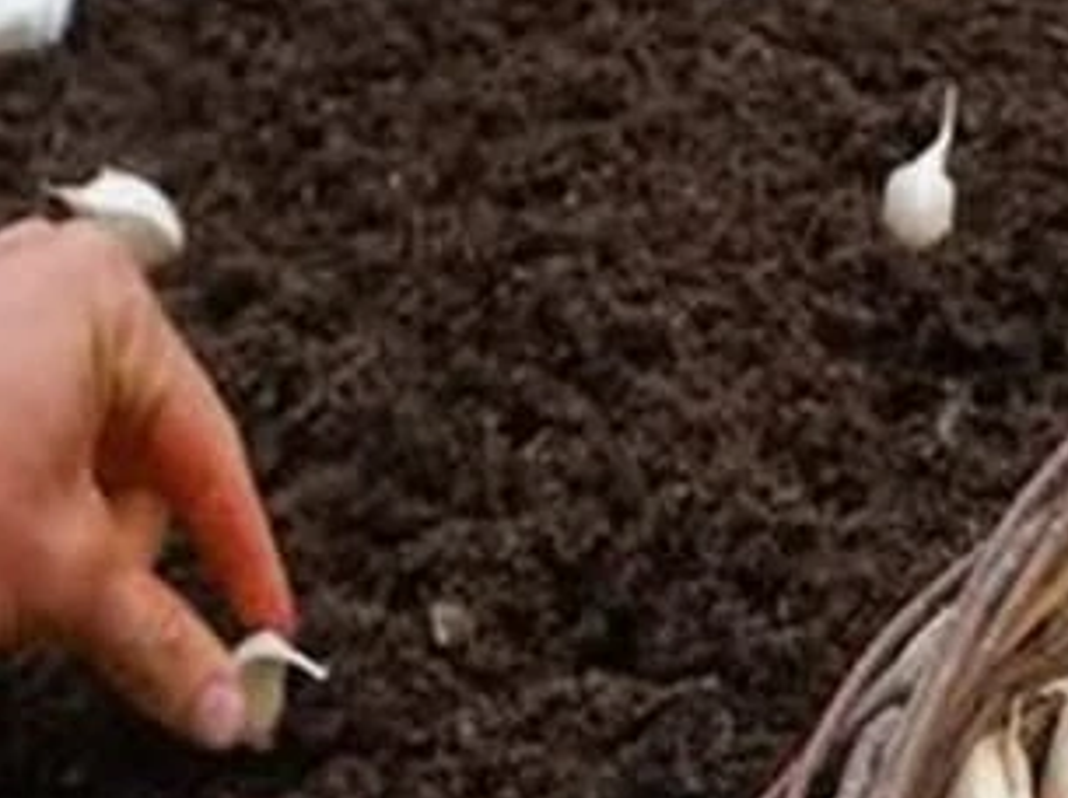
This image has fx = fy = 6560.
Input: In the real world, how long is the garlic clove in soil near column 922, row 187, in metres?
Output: It's about 0.04 metres long.
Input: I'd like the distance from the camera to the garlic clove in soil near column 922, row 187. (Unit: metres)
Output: I'd say 1.43 metres.
